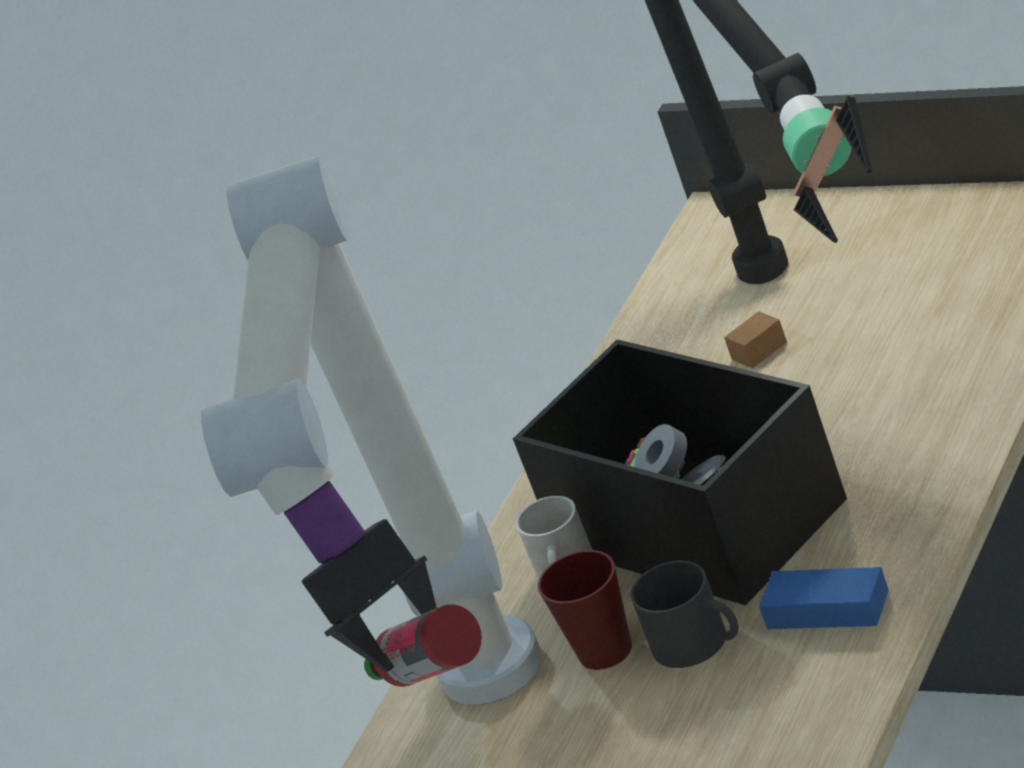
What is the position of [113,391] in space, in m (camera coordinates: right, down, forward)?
(-0.784, 0.015, 6.371)

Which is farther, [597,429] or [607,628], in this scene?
[597,429]

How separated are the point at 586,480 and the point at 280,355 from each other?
2.051 ft

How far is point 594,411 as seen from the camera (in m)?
3.89

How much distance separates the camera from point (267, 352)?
3.23 m

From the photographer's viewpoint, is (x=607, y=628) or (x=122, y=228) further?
(x=122, y=228)

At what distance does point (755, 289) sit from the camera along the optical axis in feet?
13.82

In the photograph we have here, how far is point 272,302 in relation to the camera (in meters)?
3.25

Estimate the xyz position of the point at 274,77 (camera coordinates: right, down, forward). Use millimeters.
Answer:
(-532, -686, 7251)

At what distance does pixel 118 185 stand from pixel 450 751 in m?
3.61

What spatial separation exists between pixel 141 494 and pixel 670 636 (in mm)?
2578

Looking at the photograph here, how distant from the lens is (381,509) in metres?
5.75

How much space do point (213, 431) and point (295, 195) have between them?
0.863ft

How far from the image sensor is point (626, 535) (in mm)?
3768

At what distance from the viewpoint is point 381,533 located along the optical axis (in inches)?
127.97

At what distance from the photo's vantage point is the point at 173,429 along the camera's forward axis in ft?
20.30

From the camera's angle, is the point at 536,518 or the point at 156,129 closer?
the point at 536,518
